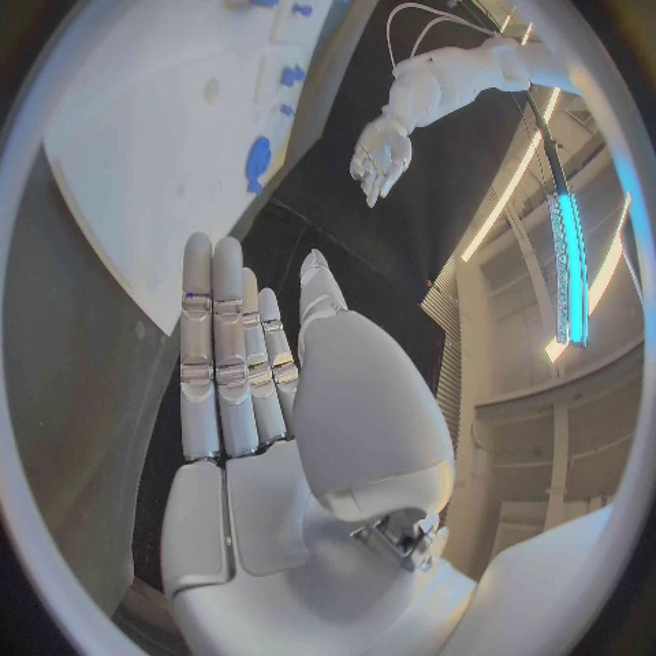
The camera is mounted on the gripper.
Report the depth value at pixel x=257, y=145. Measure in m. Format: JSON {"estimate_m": 0.22}
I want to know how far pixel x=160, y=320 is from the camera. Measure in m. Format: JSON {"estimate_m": 0.19}
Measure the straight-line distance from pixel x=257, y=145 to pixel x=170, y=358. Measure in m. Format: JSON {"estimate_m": 0.30}
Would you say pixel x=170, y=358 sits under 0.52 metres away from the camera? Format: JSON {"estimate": true}
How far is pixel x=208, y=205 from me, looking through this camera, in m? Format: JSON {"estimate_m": 0.20}
